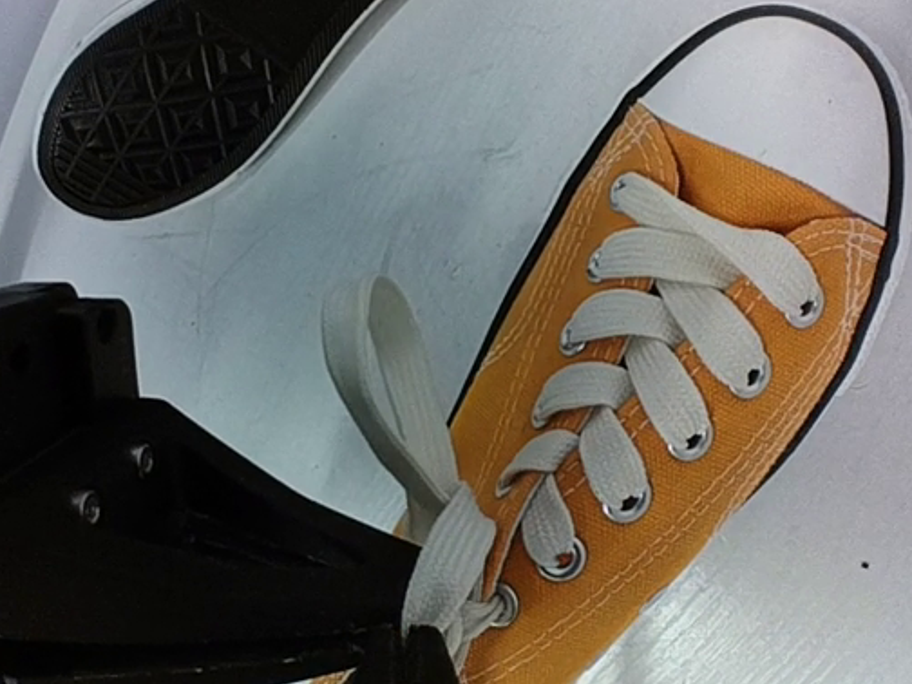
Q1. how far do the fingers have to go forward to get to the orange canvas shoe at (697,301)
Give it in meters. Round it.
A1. 0.04 meters in the pointing direction.

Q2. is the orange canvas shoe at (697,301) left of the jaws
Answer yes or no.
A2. No.

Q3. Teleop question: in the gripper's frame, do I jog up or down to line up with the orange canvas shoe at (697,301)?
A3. You'd move up.

